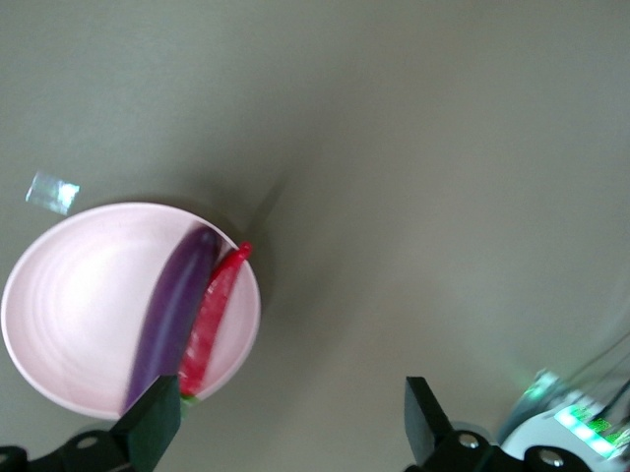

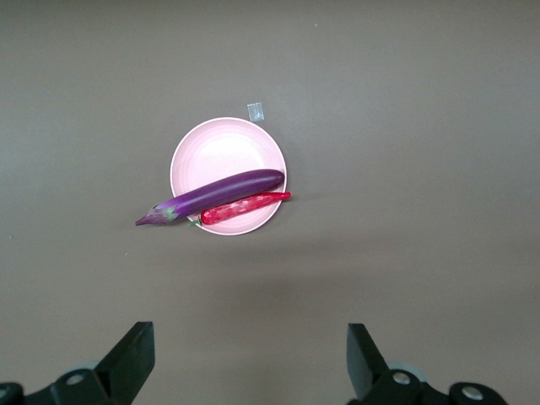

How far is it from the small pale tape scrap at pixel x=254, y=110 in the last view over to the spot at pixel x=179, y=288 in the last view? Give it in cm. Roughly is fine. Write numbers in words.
Thirty-five centimetres
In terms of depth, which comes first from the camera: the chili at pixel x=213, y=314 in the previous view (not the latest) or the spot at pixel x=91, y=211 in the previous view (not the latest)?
The spot at pixel x=91, y=211 in the previous view (not the latest)
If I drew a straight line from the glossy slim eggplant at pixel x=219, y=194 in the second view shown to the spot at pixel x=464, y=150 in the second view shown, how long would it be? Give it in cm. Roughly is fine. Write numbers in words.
Forty-two centimetres
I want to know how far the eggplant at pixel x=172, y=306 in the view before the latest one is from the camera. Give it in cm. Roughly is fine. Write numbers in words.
Thirty-one centimetres
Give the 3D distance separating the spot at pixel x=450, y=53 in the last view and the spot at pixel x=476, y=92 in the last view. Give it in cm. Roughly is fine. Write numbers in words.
Eight centimetres
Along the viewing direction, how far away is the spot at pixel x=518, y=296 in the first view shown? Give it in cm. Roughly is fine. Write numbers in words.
Fifty centimetres
